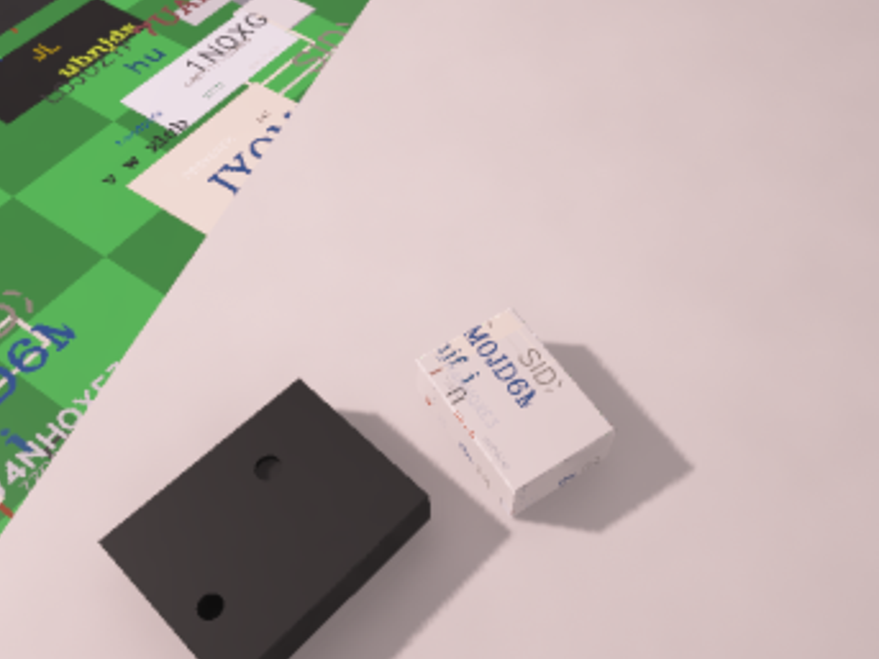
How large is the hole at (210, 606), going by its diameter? around 8 mm
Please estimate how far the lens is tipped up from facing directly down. around 34°
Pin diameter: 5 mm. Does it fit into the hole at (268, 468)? yes
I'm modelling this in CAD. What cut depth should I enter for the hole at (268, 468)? around 3 mm
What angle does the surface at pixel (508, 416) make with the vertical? around 90°
